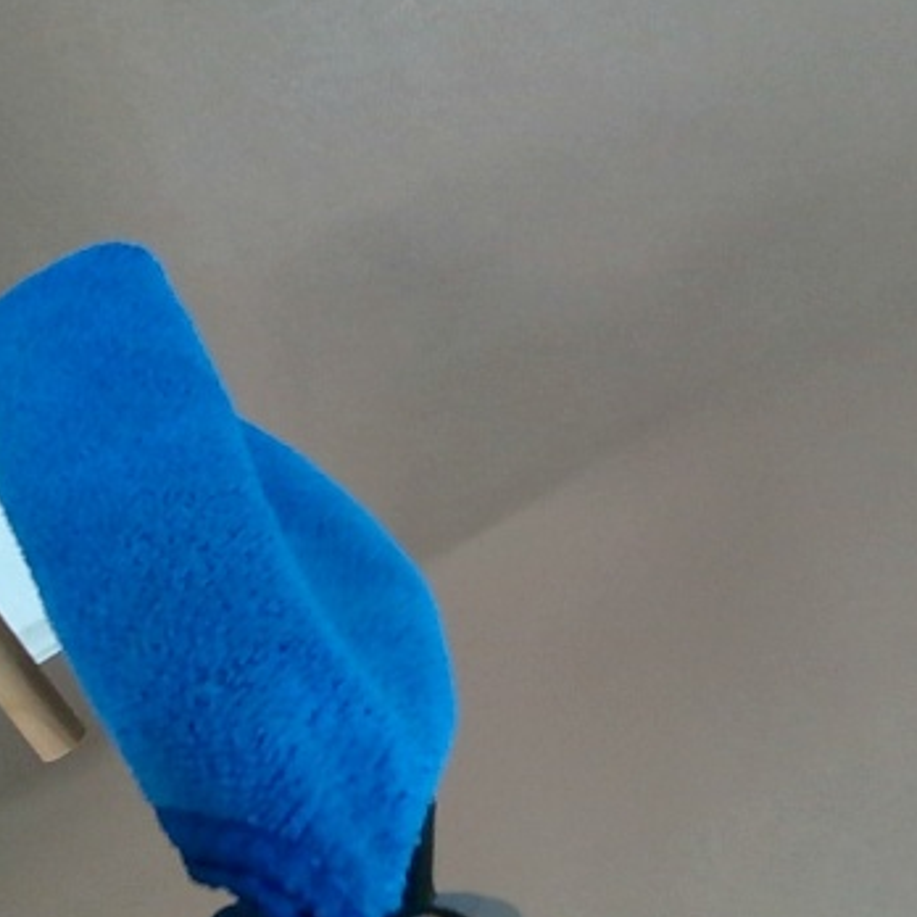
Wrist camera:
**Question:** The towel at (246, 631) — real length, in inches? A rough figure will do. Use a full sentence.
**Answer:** The longest side of the towel at (246, 631) is approximately 4in.

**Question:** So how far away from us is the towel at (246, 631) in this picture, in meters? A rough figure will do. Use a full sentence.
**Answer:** The estimated depth of the towel at (246, 631) from the camera is 0.13m.

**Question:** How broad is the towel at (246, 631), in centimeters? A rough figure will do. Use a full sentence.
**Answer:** Width-wise, the towel at (246, 631) comes in at 5cm.

